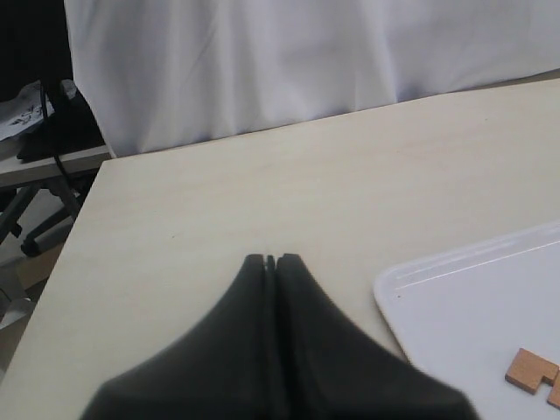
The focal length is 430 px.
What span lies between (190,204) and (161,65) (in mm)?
215

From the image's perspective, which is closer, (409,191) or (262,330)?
(262,330)

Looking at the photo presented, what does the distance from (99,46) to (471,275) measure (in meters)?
0.525

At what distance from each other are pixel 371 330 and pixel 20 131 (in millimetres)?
727

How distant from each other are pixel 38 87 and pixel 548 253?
82.7cm

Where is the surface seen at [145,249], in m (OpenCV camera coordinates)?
(-0.138, 0.062, 0.449)

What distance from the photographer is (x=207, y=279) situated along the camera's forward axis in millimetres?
398

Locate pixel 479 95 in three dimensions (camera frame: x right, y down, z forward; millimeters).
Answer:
(324, -153, 703)

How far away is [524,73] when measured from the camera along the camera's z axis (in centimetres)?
71.0

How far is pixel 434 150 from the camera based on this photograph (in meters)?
0.572

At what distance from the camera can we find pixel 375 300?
35.6cm

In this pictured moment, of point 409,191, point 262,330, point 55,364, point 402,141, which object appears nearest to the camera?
point 262,330

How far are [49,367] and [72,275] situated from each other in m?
0.116

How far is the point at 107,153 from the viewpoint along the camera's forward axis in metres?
0.726

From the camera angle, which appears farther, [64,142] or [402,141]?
[64,142]

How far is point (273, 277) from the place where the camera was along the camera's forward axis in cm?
10.5

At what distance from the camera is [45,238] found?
1.340m

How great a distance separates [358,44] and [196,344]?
2.092 ft

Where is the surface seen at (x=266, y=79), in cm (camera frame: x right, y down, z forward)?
(-1.8, -16.6, 64.1)

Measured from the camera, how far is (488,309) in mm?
341

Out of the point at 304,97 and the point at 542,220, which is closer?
the point at 542,220

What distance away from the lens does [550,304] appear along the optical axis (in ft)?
1.124

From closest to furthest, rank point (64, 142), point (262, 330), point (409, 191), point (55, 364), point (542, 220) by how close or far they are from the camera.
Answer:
point (262, 330) < point (55, 364) < point (542, 220) < point (409, 191) < point (64, 142)
